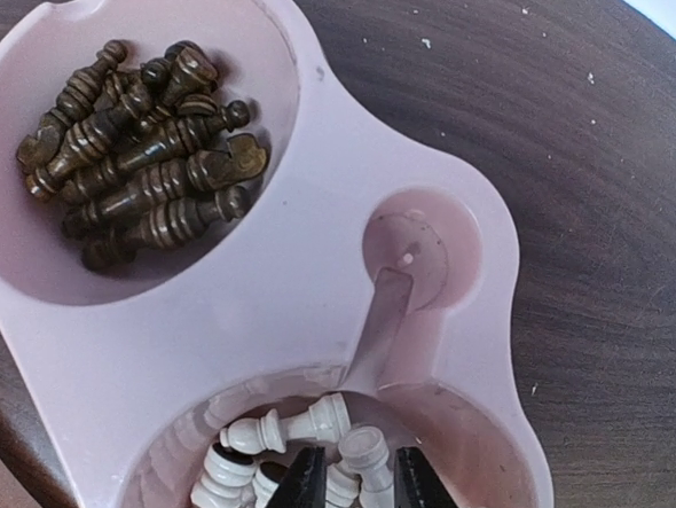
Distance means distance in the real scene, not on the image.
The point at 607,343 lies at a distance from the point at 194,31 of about 23.4 centimetres.
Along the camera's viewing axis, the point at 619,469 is 14.7 centimetres out.
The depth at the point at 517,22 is 19.1 centimetres.
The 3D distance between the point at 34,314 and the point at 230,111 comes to 9.7 centimetres.
